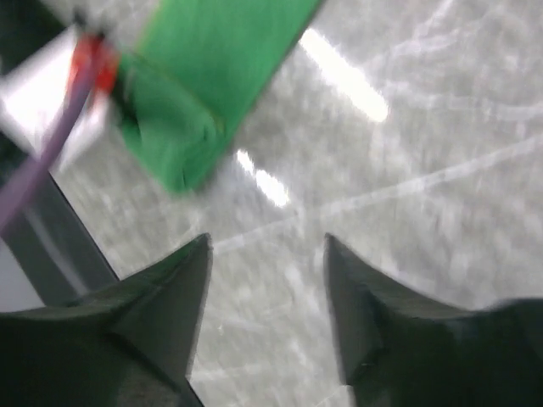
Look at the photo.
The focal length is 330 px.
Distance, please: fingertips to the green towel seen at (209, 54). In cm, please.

approximately 24.1 cm

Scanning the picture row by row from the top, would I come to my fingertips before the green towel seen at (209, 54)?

no

